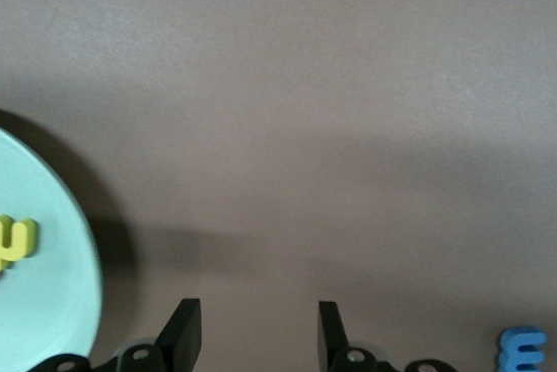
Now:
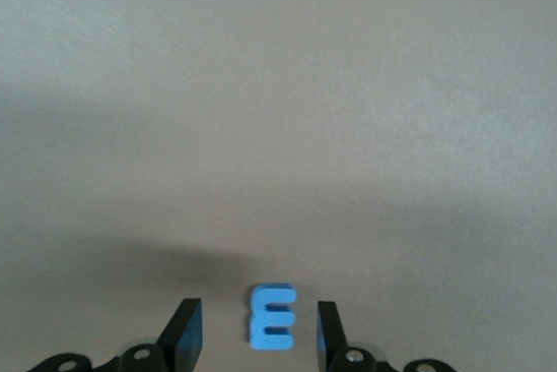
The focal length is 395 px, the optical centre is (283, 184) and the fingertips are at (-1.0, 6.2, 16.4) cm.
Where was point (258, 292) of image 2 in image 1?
[511, 336]
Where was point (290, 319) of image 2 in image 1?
[540, 358]
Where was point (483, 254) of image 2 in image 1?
out of view
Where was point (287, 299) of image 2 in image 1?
[537, 341]
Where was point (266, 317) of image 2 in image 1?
[519, 356]
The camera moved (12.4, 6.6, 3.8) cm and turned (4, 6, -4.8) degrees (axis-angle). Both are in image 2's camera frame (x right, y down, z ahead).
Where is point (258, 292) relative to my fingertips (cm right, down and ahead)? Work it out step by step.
In image 1: (511, 336)
Lens distortion: small
Without the rotation = (511, 336) rotated by (-4, -6, 4.8) degrees = (451, 376)
Parallax in x = 451 - 258 = 193 px
Pixels from centre = 451 - 283 = 168 px
Depth = (focal length · move right - pixels from centre · move ahead) / parallax = (395 · 12.4 - 168 · 3.8) / 193 = (4898 - 638.4) / 193 = 4259.6 / 193 = 22.1 cm
Right of the camera = (x - centre x) · depth / focal length = (258 - 283) · 22.1 / 395 = -1.4 cm
Down from the camera = (y - centre y) · depth / focal length = (292 - 184) · 22.1 / 395 = 6.0 cm
Offset = (right, down, depth) - fingertips = (-1.4, 6.0, 22.1) - (-1.0, 6.2, 16.4) = (-0.4, -0.2, 5.7) cm
If I closed now, would that point be between the fingertips? no
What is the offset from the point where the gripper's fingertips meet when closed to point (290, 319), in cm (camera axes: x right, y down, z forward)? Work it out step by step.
In image 1: (540, 358)
Lens distortion: small
Without the rotation = (540, 358) rotated by (-4, -6, 4.8) degrees = (477, 400)
Parallax in x = 477 - 290 = 187 px
Pixels from centre = 477 - 283 = 194 px
Depth = (focal length · move right - pixels from centre · move ahead) / parallax = (395 · 12.4 - 194 · 3.8) / 187 = (4898 - 737.2) / 187 = 4160.8 / 187 = 22.3 cm
Right of the camera = (x - centre x) · depth / focal length = (290 - 283) · 22.3 / 395 = 0.4 cm
Down from the camera = (y - centre y) · depth / focal length = (319 - 184) · 22.3 / 395 = 7.6 cm
Offset = (right, down, depth) - fingertips = (0.4, 7.6, 22.3) - (-1.0, 6.2, 16.4) = (1.4, 1.4, 5.9) cm
If I closed now, would that point be between the fingertips? no
